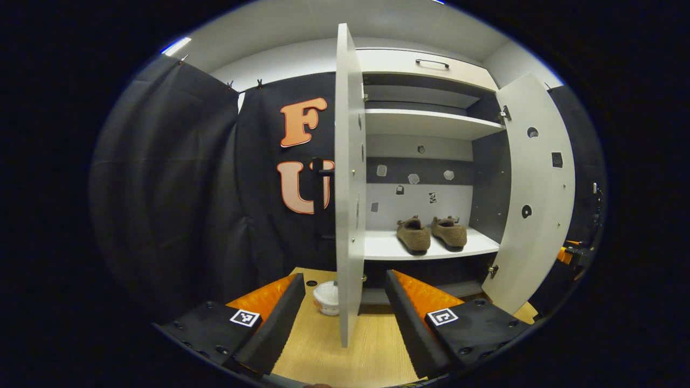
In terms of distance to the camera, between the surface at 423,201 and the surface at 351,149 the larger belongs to the surface at 423,201.
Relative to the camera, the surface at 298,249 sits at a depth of 100.6 centimeters.
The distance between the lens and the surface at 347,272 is 20.7 centimeters.
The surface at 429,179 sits 69.5 centimeters from the camera.
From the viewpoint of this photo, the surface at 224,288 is 68.0 centimeters away.
